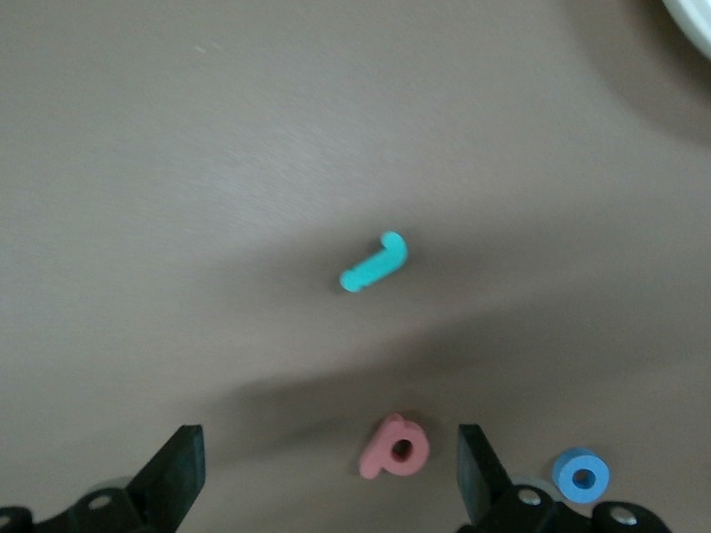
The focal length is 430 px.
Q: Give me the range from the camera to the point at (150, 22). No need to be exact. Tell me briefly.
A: Around 18 centimetres.
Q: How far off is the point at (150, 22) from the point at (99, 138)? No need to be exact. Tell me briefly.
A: Looks like 5 centimetres.
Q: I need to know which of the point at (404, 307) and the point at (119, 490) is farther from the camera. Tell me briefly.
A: That's the point at (404, 307).
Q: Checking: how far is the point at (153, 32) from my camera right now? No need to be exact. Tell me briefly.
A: 18 centimetres or so.
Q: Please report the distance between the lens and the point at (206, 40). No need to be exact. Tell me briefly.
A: Close to 18 centimetres.
